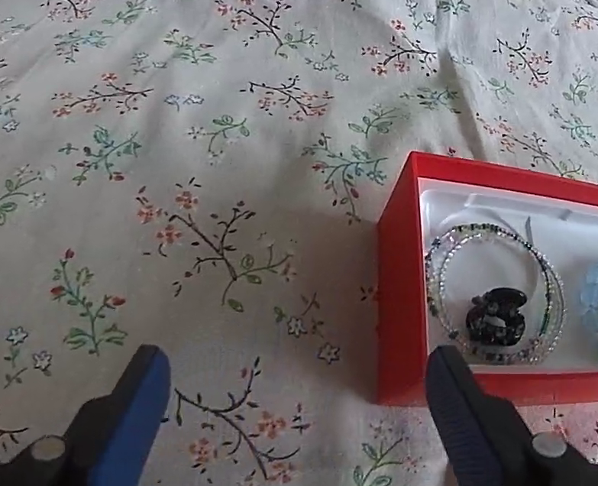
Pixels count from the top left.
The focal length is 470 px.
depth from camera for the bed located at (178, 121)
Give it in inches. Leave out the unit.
9.7
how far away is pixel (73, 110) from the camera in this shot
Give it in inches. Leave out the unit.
9.5
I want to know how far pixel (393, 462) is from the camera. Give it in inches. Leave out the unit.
6.9
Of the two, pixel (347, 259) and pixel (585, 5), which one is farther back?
pixel (585, 5)
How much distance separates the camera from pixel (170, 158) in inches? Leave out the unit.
9.1
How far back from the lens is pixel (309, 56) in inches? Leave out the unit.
12.4
